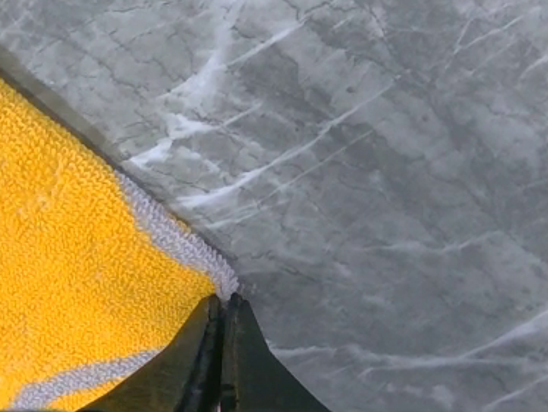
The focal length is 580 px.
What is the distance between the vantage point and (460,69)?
0.441 ft

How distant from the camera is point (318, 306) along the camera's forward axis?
0.503ft

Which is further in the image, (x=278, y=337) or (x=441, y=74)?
(x=278, y=337)

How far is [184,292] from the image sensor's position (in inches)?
5.69

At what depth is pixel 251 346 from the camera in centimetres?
10.5

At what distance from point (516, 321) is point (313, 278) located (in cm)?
5.8

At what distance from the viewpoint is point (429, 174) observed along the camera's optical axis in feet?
0.468

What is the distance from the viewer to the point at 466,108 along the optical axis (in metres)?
0.138

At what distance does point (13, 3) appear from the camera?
0.122 metres

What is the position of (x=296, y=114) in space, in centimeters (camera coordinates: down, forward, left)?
(-2.1, 13.5, -0.5)

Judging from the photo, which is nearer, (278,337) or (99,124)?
(99,124)

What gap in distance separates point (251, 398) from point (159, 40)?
0.081 m

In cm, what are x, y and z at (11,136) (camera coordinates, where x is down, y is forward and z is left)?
(-1.5, 12.6, 5.8)

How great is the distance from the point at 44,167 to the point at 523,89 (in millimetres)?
111

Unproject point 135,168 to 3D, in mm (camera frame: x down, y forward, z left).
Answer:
(-9, 137, 33)

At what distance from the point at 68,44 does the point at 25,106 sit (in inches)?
0.65

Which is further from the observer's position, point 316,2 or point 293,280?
point 293,280

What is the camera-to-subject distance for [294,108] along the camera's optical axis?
0.135 metres

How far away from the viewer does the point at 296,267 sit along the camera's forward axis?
0.488ft

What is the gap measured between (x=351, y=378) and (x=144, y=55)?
0.102 metres

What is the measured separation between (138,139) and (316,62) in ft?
0.145
